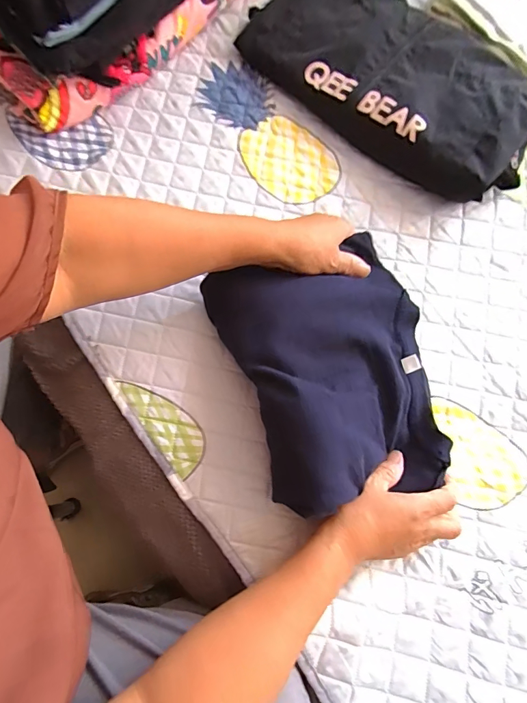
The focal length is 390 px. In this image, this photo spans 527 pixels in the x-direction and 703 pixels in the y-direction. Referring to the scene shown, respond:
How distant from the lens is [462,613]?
1.340 ft

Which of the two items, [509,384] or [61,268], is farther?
[509,384]

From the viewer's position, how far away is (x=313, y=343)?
40.5cm

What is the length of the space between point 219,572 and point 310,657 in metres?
0.12

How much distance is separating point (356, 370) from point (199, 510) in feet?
0.72

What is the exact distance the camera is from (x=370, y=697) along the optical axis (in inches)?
14.09

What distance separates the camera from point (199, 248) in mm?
362

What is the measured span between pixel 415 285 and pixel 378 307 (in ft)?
0.40

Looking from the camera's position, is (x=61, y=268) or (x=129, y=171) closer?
(x=61, y=268)

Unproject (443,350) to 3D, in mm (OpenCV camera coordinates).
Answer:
(207, 6, 517)

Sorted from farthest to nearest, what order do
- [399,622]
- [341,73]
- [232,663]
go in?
[341,73], [399,622], [232,663]

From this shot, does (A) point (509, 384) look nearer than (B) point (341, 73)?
Yes

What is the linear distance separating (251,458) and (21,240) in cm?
30.1

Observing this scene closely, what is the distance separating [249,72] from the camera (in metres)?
0.61

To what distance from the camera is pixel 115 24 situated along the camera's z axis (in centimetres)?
52.6

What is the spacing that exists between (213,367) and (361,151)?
365 mm

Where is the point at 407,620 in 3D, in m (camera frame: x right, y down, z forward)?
(0.139, 0.276, 0.392)

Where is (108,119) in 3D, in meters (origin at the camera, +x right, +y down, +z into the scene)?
(-0.225, -0.317, 0.548)

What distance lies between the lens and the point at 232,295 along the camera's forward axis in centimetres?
42.3

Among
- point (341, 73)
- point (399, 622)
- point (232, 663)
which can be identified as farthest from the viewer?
point (341, 73)

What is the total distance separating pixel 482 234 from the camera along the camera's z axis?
573 millimetres

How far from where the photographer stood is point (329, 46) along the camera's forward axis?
591 millimetres

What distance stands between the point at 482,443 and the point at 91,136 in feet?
2.06
